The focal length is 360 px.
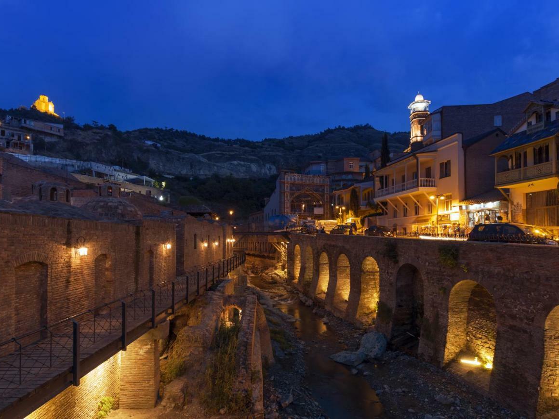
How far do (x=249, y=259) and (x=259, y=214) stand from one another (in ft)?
68.0

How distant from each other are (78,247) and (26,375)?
4.92m

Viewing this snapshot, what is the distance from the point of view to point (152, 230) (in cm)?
1772

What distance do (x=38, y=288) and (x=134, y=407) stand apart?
18.7 feet

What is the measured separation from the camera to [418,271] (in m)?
20.2

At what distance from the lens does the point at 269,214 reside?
68788mm

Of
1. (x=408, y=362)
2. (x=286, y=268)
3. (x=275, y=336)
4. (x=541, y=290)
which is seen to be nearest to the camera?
(x=541, y=290)

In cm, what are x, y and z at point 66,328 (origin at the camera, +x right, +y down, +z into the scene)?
(-647, 362, 1068)

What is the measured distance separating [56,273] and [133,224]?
578 cm

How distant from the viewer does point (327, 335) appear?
23.2m

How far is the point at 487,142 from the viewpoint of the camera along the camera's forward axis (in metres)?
28.2

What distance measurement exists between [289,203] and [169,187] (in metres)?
31.8

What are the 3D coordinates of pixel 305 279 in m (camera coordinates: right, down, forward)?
(2.70, 7.25, 36.70)

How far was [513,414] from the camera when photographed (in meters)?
12.1

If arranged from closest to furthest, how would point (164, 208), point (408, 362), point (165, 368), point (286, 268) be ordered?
1. point (165, 368)
2. point (408, 362)
3. point (164, 208)
4. point (286, 268)

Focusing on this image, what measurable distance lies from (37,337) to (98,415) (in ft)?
11.8

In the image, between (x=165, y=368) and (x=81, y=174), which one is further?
(x=81, y=174)

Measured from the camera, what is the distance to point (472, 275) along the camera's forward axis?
14.7 meters

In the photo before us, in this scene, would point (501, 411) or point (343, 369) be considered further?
point (343, 369)

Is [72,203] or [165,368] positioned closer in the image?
[165,368]

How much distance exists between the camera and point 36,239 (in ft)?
30.7

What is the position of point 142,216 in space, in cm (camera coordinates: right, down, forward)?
(-977, 47, 2522)

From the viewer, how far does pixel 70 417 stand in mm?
9617
